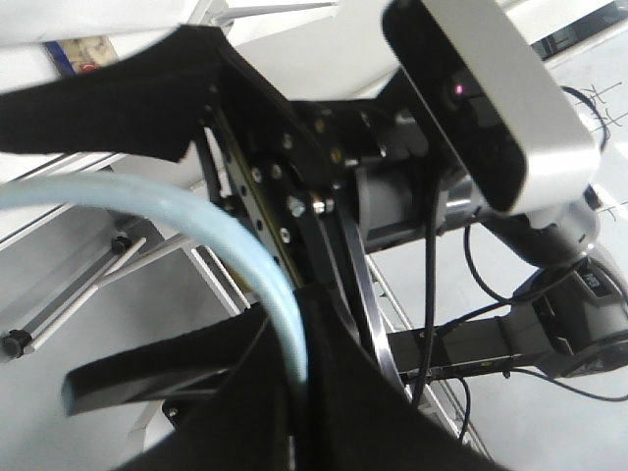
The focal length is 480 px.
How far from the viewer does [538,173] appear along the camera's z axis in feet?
0.482

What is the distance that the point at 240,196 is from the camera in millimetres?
210

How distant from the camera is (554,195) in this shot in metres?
0.160

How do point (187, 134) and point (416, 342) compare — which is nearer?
point (187, 134)

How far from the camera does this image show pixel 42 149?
160 mm

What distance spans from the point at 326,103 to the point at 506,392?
51.35 inches

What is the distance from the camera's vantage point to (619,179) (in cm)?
100.9

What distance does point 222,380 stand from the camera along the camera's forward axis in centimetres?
17.9

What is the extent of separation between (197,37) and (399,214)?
100mm

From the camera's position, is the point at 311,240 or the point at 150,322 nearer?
the point at 311,240

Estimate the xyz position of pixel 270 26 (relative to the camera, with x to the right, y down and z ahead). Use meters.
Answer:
(-0.033, -0.192, 0.498)

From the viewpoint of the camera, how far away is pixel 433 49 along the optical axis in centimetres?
15.5

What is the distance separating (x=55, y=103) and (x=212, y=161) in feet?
0.261

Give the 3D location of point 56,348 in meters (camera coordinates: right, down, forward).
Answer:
(-0.637, 0.351, 1.264)

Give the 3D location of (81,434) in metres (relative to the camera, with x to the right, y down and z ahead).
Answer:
(-0.551, 0.553, 1.221)

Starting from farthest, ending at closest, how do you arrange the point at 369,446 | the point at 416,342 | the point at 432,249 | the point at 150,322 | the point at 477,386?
the point at 150,322, the point at 477,386, the point at 416,342, the point at 432,249, the point at 369,446

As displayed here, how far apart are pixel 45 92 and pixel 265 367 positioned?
0.113m

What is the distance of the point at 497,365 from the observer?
46.1 cm

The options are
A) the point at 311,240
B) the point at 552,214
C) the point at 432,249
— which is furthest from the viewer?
the point at 552,214

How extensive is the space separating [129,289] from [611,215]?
1.364 m

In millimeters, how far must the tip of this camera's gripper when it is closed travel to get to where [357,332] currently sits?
49

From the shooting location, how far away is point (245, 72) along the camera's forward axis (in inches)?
7.26

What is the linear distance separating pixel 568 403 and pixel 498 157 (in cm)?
134.7

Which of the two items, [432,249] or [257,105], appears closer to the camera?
[257,105]

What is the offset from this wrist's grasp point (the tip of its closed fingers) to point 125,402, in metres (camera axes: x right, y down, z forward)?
(-0.051, 0.025, 0.020)

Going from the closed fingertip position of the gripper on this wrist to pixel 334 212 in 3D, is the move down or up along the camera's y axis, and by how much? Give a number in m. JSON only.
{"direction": "up", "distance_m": 0.030}

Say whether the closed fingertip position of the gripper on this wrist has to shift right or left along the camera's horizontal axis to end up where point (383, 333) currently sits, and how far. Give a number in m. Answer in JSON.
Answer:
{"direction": "right", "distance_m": 0.027}
